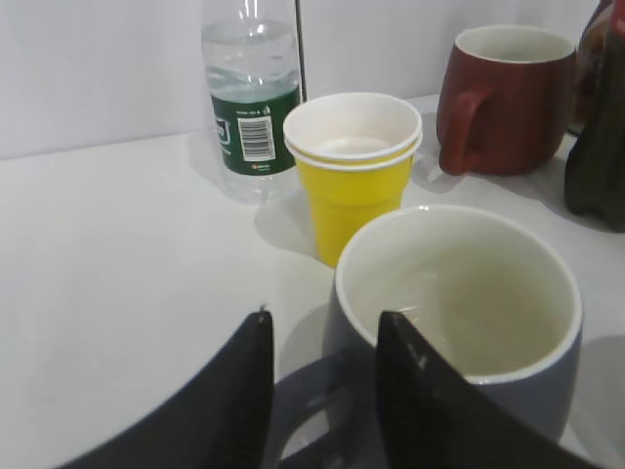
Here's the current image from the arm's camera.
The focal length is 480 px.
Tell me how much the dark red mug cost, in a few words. Can't tell its price from the photo.
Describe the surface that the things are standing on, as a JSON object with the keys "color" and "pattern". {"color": "white", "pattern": "plain"}
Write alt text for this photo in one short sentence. Dark gripper fingers reach toward several cups and a clear bottle on a pale surface.
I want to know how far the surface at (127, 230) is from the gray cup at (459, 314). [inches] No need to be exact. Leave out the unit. 9
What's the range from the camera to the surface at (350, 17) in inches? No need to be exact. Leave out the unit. 16
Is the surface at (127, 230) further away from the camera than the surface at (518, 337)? yes
